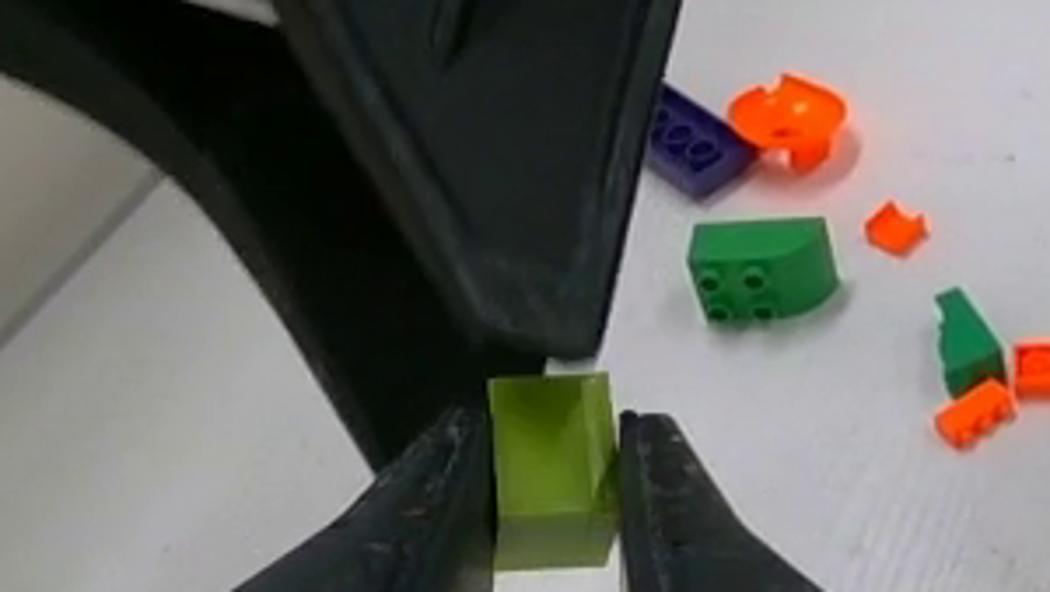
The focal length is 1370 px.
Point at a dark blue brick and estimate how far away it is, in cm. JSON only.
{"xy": [694, 145], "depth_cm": 55.7}
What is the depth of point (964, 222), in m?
0.50
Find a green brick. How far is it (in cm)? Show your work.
Position in the image: (761, 267)
Endpoints: (691, 275), (835, 267)
Apparent span = sqrt((835 - 691)^2 + (275 - 267)^2) = 144 px
True span: about 5.1 cm
Distance from the camera = focal length * true span / apparent span = 1370 * 5.1 / 144 = 48.5 cm
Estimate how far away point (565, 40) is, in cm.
15.6
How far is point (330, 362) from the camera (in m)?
0.18
